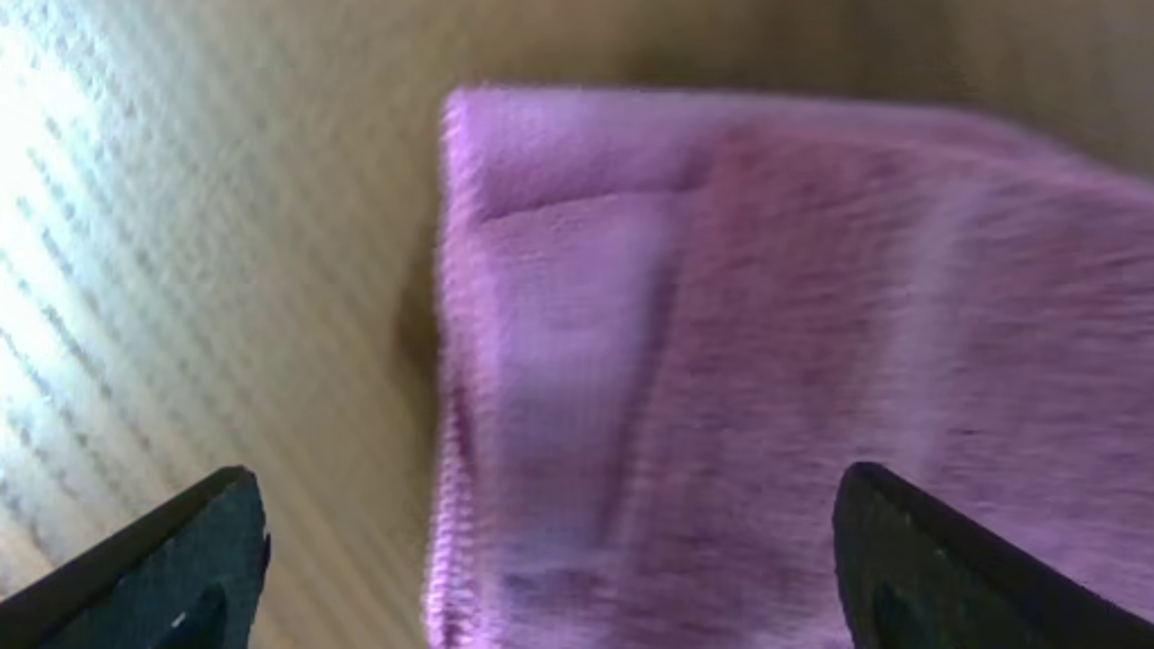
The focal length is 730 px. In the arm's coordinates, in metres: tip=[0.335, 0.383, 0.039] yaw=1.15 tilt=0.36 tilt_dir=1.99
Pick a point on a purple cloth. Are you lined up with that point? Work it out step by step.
Purple cloth: pixel (778, 289)
Where the gripper would land: (487, 416)
Error right in the picture ≈ 0.050 m
Error up in the picture ≈ 0.023 m
Picture right, in the arm's axes = (cos(yaw), sin(yaw)) = (cos(1.15), sin(1.15)) = (0.408, 0.913)
Picture up, in the arm's axes = (-sin(yaw), cos(yaw)) = (-0.913, 0.408)
Move = error right * picture right + error up * picture up = 0.050 * (0.408, 0.913) + 0.023 * (-0.913, 0.408) = (-0.001, 0.055) m
Goal = tip + move = (0.335, 0.383) + (-0.001, 0.055) = (0.334, 0.438) m
Length of the move = sqrt((-0.001)^2 + 0.055^2) = 0.055 m
Lined up (within 0.02 m)? 0.055 >= 0.02, so no
